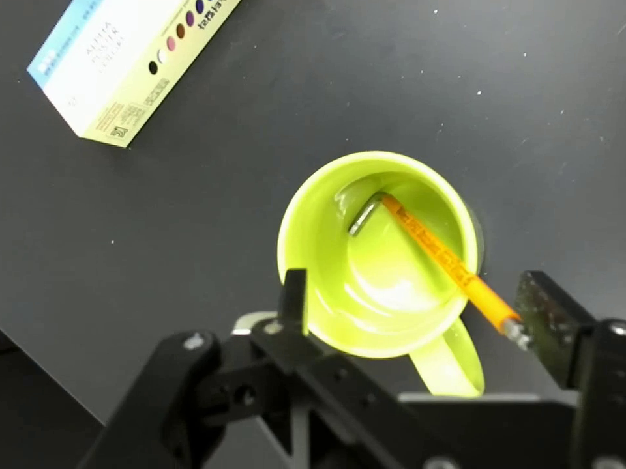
At what distance from the camera does the handle at (442, 256) appear? Answer in millimeters. Digits only.
193
How far does the camera sit from the yellow-and-blue box at (123, 58)? Answer in millimeters. Digits only.
314
Figure out whether pixel (601, 216) or pixel (53, 68) is nearer the camera.
pixel (601, 216)
Give the depth of pixel (4, 278) relative to the camera. Answer in millimeters. Digits only.
416
Looking from the camera, how much further away is pixel (190, 210) than pixel (447, 341)? Answer in millimeters. Digits only.
135
